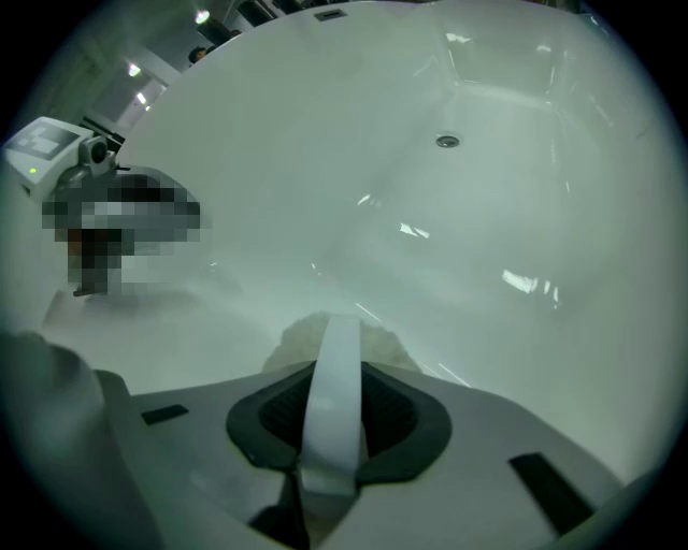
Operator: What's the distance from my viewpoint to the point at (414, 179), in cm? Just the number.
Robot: 33.8
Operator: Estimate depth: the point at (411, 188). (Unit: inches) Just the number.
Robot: 13.2
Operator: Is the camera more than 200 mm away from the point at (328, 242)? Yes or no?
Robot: yes
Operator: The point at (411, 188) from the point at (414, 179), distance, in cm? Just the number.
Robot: 3.0
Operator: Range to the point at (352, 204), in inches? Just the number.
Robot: 14.3
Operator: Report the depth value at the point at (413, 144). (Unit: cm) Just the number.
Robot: 36.8
